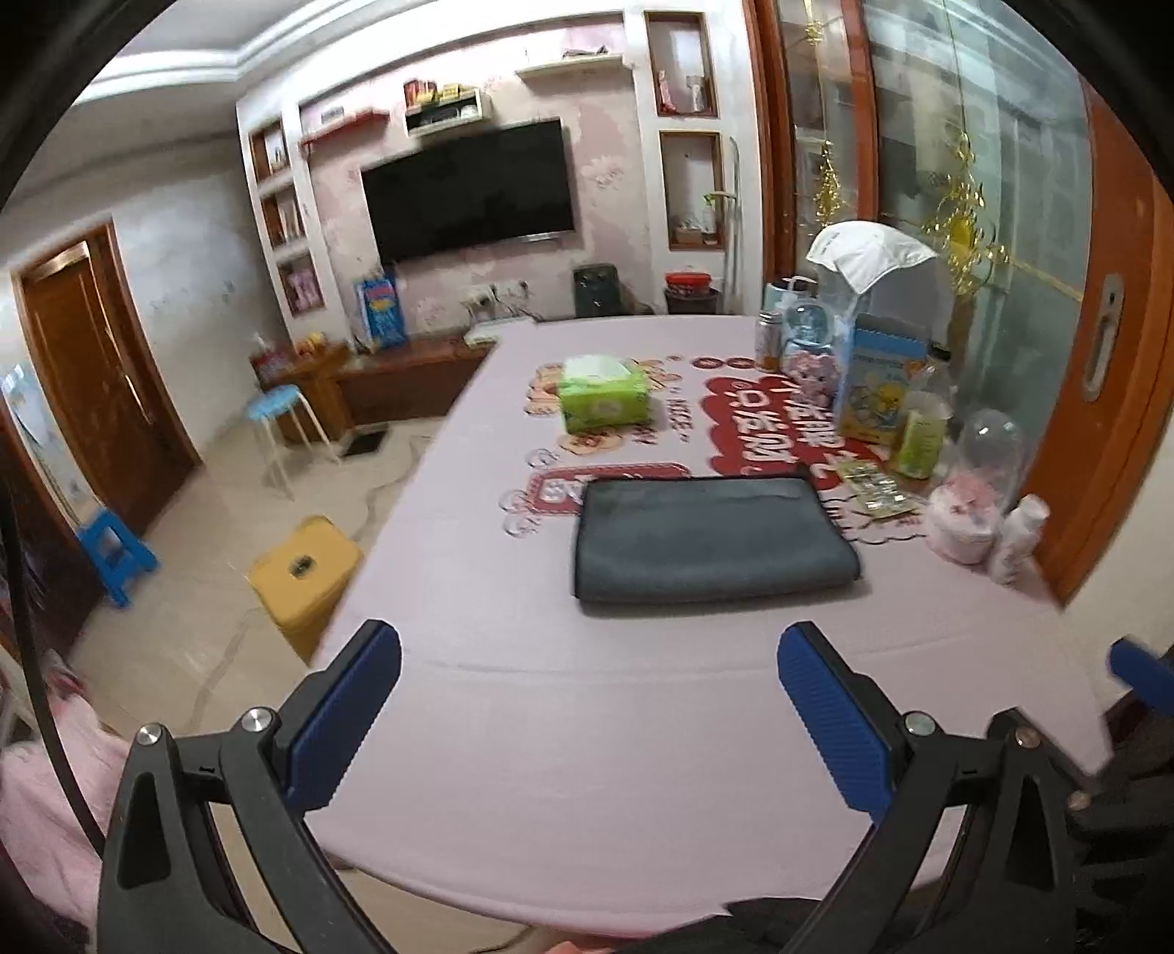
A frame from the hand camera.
**If a scanner moves across this frame right to left, which of the bottle seen at (927, 409) or the green tissue pack gets scanned earlier?**
The bottle.

**Is the strip of image to the left of the bottle seen at (927, 409) narrower than the strip to its right?**
No.

**First claim: the green tissue pack is not nearer the camera than the bottle seen at (927, 409). Second claim: the bottle seen at (927, 409) is not nearer the camera than the green tissue pack. Which is accurate, the second claim or the first claim?**
The first claim.

